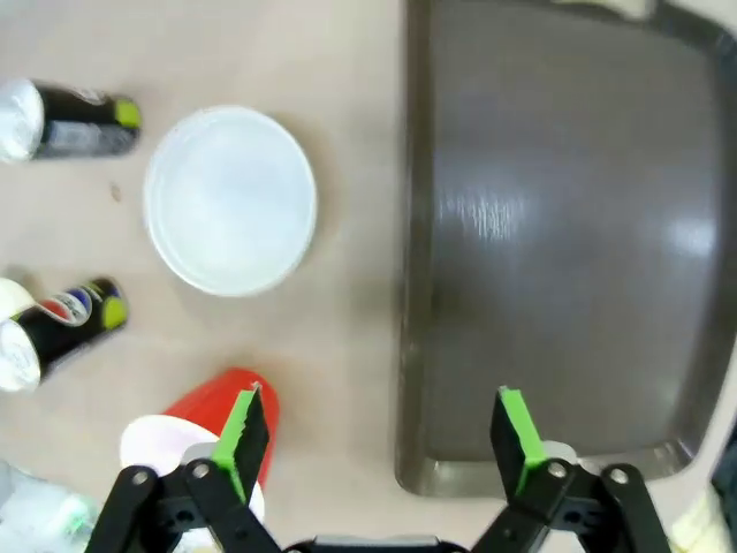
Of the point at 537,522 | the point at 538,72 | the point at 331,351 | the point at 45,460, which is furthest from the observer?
the point at 45,460

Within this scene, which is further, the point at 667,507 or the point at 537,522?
the point at 667,507

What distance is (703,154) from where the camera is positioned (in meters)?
0.243

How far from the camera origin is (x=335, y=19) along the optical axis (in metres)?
0.246

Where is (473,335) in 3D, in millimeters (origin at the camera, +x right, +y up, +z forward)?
(71, -36, 291)

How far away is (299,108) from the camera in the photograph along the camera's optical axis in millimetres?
265

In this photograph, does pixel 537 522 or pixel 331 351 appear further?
pixel 331 351

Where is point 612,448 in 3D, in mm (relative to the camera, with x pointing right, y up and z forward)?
(211, -145, 311)

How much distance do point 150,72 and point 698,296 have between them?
0.474 m

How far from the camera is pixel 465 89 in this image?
0.251m

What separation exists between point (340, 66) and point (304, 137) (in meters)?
0.055

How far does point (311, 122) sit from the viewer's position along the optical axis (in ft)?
0.875

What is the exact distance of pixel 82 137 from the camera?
21.1 cm

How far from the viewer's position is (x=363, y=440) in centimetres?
32.5

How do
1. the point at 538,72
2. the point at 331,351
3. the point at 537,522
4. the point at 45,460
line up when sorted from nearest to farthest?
1. the point at 537,522
2. the point at 538,72
3. the point at 331,351
4. the point at 45,460

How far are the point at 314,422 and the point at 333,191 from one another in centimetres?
18.1

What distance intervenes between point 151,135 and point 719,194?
452 mm

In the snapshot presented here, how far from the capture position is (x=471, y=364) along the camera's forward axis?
0.974 feet

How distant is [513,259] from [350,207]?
0.117 meters

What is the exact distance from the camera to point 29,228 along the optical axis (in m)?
0.302

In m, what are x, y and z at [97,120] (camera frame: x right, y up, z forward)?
(-0.184, 0.110, 0.220)

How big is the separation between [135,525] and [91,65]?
361mm
